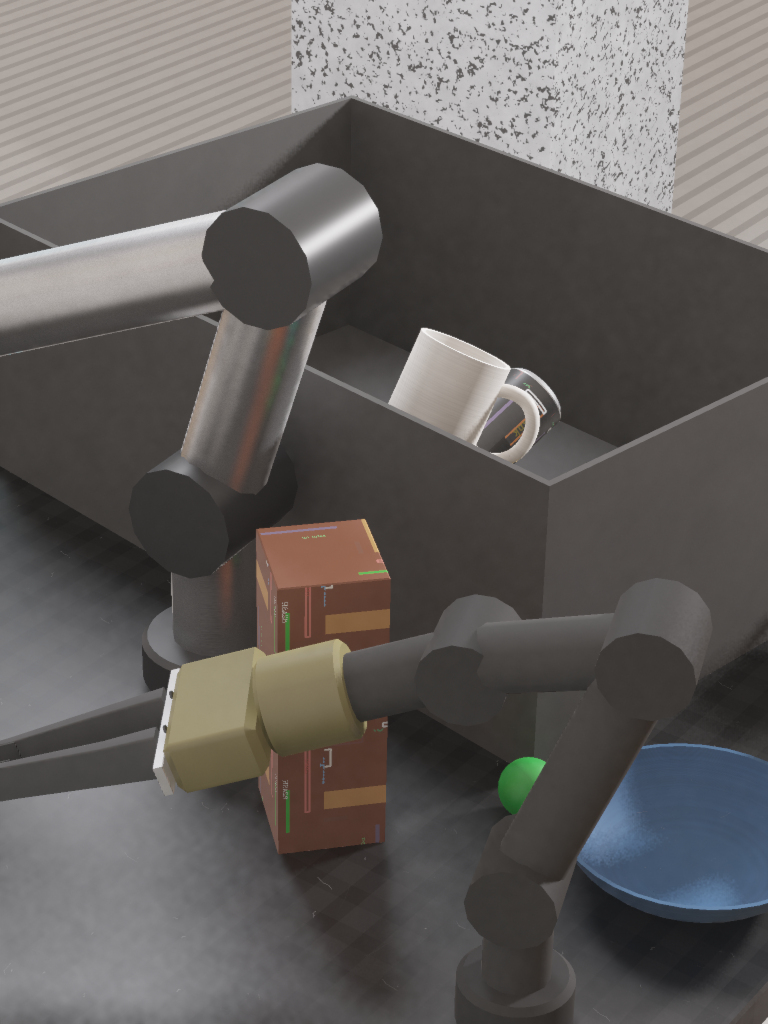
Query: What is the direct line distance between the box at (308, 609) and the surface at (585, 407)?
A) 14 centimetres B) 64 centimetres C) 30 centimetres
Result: B)
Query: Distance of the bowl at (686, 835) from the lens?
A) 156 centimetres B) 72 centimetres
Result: A)
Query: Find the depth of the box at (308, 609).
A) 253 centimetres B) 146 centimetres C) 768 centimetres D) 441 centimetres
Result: B)
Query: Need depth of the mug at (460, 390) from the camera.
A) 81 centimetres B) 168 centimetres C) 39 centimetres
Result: B)
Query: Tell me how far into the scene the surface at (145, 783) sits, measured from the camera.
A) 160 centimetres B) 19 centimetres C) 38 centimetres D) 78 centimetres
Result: A)
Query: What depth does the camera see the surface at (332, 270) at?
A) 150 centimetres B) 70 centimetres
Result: A)
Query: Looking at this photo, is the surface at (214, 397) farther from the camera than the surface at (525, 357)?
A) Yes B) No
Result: B)
